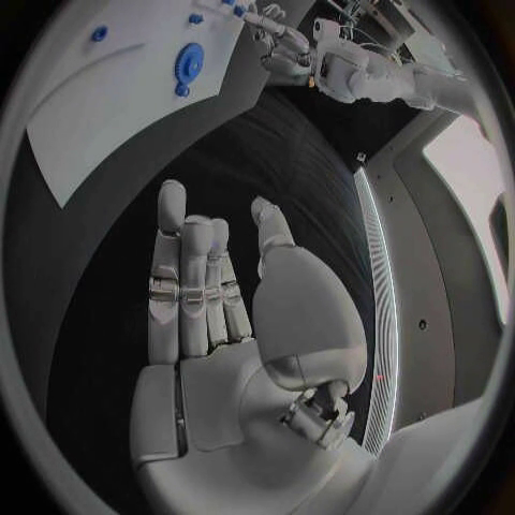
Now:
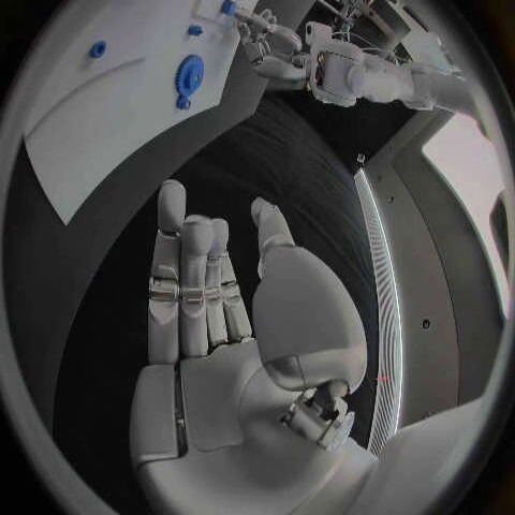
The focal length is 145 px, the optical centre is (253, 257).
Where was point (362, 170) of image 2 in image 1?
[362, 168]
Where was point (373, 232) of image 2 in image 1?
[372, 232]
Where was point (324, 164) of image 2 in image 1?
[324, 161]
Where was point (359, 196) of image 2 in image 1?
[359, 195]
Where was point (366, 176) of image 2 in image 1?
[366, 175]
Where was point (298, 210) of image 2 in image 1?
[297, 205]
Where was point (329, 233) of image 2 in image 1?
[328, 229]
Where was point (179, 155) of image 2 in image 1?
[177, 143]
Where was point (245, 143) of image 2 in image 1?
[244, 136]
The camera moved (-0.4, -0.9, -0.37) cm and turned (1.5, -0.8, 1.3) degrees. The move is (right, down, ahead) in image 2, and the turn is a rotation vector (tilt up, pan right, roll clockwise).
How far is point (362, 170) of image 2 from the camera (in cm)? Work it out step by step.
Same point in image 1: (362, 168)
Lens distortion: too large to triangulate
Depth by eye: about 222.2 cm
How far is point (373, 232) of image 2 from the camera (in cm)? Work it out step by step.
Same point in image 1: (372, 232)
Lens distortion: too large to triangulate
Depth by eye: about 153.6 cm
